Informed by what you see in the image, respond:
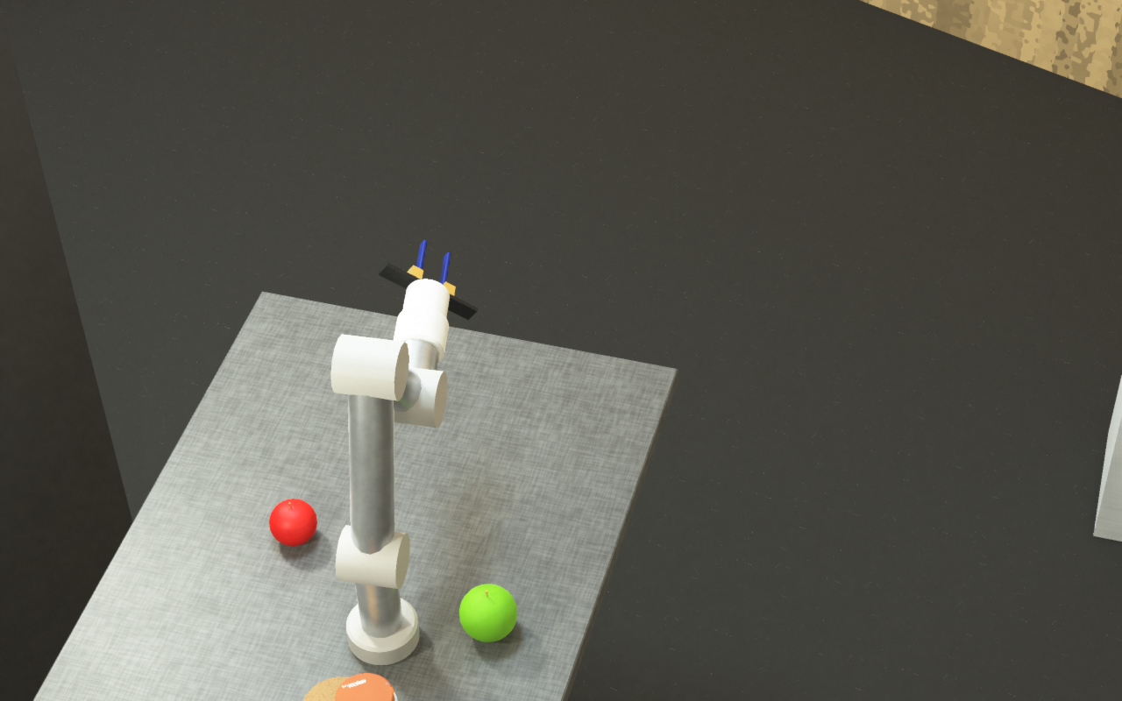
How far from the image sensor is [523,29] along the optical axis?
4.914 meters

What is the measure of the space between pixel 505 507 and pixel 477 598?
219 millimetres

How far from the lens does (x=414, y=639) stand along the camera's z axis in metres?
2.690

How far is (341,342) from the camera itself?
246.0cm

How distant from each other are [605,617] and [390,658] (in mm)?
1065

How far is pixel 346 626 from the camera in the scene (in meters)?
2.695

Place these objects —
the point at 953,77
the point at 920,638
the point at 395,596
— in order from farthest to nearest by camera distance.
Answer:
the point at 953,77
the point at 920,638
the point at 395,596

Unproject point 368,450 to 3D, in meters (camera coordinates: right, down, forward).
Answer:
(-0.226, 0.118, 2.501)

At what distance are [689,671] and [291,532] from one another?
104.5 cm

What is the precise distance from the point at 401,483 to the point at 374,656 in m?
0.310

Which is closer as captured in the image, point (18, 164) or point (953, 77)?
point (18, 164)

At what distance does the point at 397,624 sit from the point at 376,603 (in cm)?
6.2

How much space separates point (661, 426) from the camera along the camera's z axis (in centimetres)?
299.9

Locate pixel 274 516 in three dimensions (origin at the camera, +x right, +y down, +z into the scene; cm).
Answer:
(-37.7, 21.9, 280.3)

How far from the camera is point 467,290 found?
4295 millimetres

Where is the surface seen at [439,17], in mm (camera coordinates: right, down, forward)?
(-283, -775, 4953)

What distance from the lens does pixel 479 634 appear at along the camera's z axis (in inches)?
105.34

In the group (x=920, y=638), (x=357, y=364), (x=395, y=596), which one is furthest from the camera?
(x=920, y=638)

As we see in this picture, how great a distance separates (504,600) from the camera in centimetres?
267.9

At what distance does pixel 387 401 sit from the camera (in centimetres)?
248.1

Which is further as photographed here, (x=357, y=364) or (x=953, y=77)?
(x=953, y=77)

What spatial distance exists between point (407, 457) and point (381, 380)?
511mm
